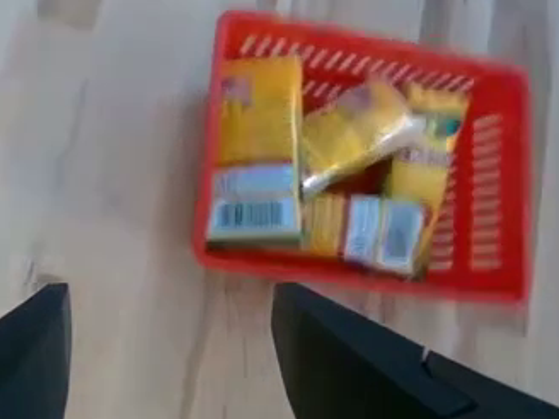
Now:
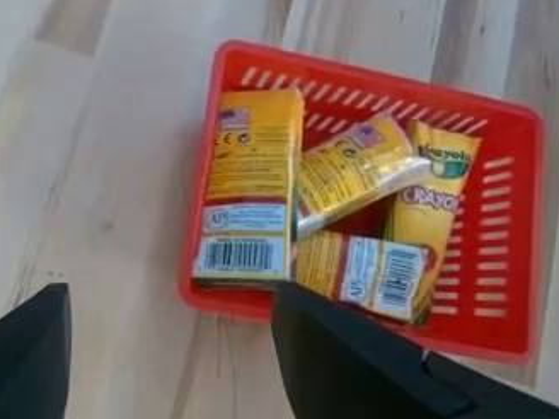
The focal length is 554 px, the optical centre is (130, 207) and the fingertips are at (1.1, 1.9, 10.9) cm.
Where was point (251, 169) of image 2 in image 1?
[256, 134]
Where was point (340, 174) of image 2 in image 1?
[340, 136]
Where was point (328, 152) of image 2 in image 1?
[328, 115]
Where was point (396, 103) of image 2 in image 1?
[390, 65]
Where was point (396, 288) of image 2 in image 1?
[396, 244]
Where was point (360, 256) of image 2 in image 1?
[361, 215]
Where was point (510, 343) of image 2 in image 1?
[504, 291]
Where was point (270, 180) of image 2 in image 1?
[275, 144]
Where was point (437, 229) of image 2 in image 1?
[432, 186]
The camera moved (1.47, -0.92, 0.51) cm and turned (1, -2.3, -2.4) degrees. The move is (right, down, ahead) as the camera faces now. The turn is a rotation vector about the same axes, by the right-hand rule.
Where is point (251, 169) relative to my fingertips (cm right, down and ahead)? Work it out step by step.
Match in image 1: (256, 134)
Lens distortion: small
With the camera's turn undone = (256, 134) rotated by (-1, 2.3, 2.4) degrees = (282, 149)
Disparity in x = 282 − 251 = 31 px
Pixels from centre = 282 − 130 = 152 px
Depth = (focal length × move right − pixels from centre × move ahead) ÷ disparity = (554 × 1.47 − 152 × 0.51) ÷ 31 = (814.38 − 77.52) ÷ 31 = 736.86 ÷ 31 = 23.8 cm
Right of the camera = (x − centre x) × depth ÷ focal length = (251 − 130) × 23.8 ÷ 554 = 5.2 cm
Down from the camera = (y − centre y) × depth ÷ focal length = (169 − 207) × 23.8 ÷ 554 = -1.6 cm
Offset = (right, down, depth) − fingertips = (5.2, -1.6, 23.8) − (1.1, 1.9, 10.9) = (4.1, -3.5, 12.9) cm
Between the fingers? no
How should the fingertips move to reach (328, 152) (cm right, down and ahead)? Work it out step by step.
Match in image 1: (328, 115)
Lens distortion: small
With the camera's turn undone = (328, 115) rotated by (-1, 2.3, 2.4) degrees = (356, 132)
Disparity in x = 356 − 328 = 28 px
Pixels from centre = 356 − 130 = 226 px
Depth = (focal length × move right − pixels from centre × move ahead) ÷ disparity = (554 × 1.47 − 226 × 0.51) ÷ 28 = (814.38 − 115.26) ÷ 28 = 699.12 ÷ 28 = 25.0 cm
Right of the camera = (x − centre x) × depth ÷ focal length = (328 − 130) × 25.0 ÷ 554 = 8.9 cm
Down from the camera = (y − centre y) × depth ÷ focal length = (152 − 207) × 25.0 ÷ 554 = -2.5 cm
Offset = (right, down, depth) − fingertips = (8.9, -2.5, 25.0) − (1.1, 1.9, 10.9) = (7.8, -4.4, 14.1) cm
Between the fingers? no
